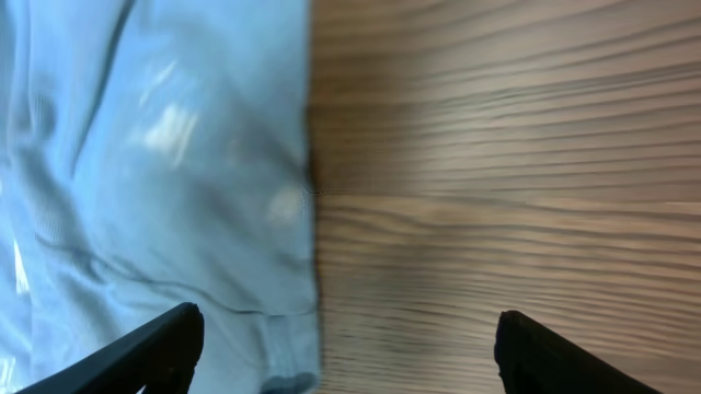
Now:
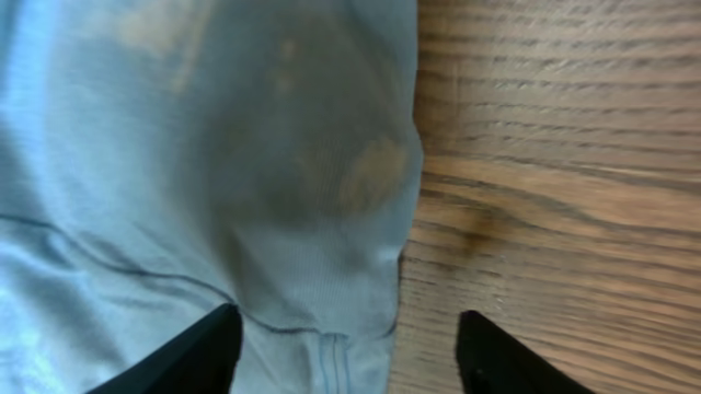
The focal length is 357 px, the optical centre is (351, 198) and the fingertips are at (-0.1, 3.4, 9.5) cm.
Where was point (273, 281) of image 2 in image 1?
[234, 281]
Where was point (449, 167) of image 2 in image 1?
[338, 201]
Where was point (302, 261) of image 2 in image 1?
[250, 268]
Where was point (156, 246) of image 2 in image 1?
[160, 263]
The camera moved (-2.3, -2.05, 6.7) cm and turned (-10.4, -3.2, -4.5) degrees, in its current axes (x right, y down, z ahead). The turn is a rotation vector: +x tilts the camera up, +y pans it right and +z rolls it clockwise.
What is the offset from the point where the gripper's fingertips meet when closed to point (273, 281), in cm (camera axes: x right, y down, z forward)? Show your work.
Same point in image 1: (234, 281)
Lens distortion: small
Corrected for the turn = (234, 281) rotated by (10.4, 3.2, 4.5) degrees = (255, 206)
Disparity in y = 206 - 281 = -75 px
Pixels from centre = 206 - 198 = 8 px
Depth = (focal length × move down - pixels from centre × move ahead) / disparity = (357 × (-2.05) - 8 × 6.7) / (-75) = (-731.85 - 53.6) / (-75) = -785.45 / (-75) = 10.5 cm
Right of the camera = (x - centre x) × depth / focal length = (273 - 351) × 10.5 / 357 = -2.3 cm
Down from the camera = (y - centre y) × depth / focal length = (281 - 198) × 10.5 / 357 = 2.4 cm
Offset = (right, down, depth) - fingertips = (-2.3, 2.4, 10.5) - (-0.1, 3.4, 9.5) = (-2.2, -1.0, 1.0) cm
Between the fingers? maybe
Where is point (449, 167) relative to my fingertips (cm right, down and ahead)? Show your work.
Same point in image 1: (338, 201)
Lens distortion: small
Corrected for the turn = (338, 201) rotated by (10.4, 3.2, 4.5) degrees = (360, 135)
Disparity in x = 360 - 449 = -89 px
Pixels from centre = 360 - 351 = 9 px
Depth = (focal length × move right - pixels from centre × move ahead) / disparity = (357 × (-2.3) - 9 × 6.7) / (-89) = (-821.1 - 60.3) / (-89) = -881.4 / (-89) = 9.9 cm
Right of the camera = (x - centre x) × depth / focal length = (449 - 351) × 9.9 / 357 = 2.7 cm
Down from the camera = (y - centre y) × depth / focal length = (167 - 198) × 9.9 / 357 = -0.9 cm
Offset = (right, down, depth) - fingertips = (2.7, -0.9, 9.9) - (-0.1, 3.4, 9.5) = (2.8, -4.3, 0.4) cm
Between the fingers? no
